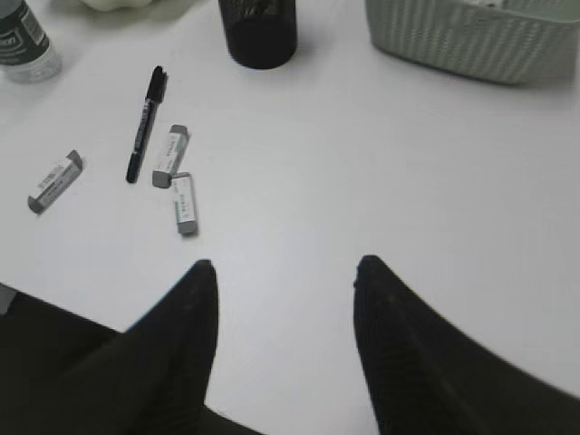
**In this image, which is closer: point (358, 379) or the erasers @ (183, 204)?**
point (358, 379)

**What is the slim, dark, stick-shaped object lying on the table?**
A pen or marker.

**What distance separates the pen @ (143, 122) from the camera (inches)?**
16.3 inches

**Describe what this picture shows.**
A white table holds a dark pen, three small grey and white blocks that look like erasers, a grey basket and some containers along the far edge, with two dark gripper fingers in the foreground.

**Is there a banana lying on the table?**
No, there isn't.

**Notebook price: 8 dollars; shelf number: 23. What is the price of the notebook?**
The notebook costs 8 dollars.

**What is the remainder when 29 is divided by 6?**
The remainder is 5.

